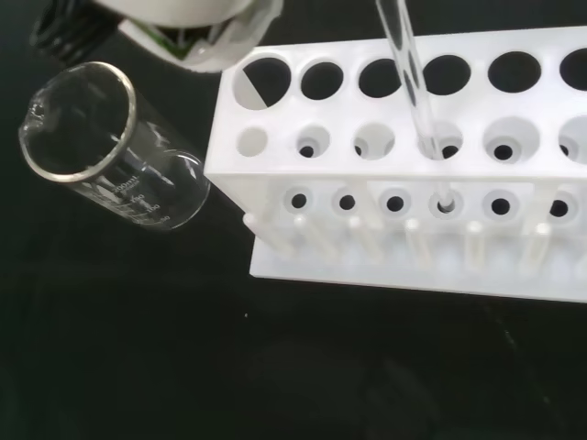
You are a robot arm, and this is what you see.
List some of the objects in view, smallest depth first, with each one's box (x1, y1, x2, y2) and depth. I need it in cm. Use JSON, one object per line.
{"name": "clear glass beaker", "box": [19, 62, 210, 230], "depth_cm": 32.7}
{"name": "white test tube rack", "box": [205, 28, 587, 302], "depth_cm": 38.2}

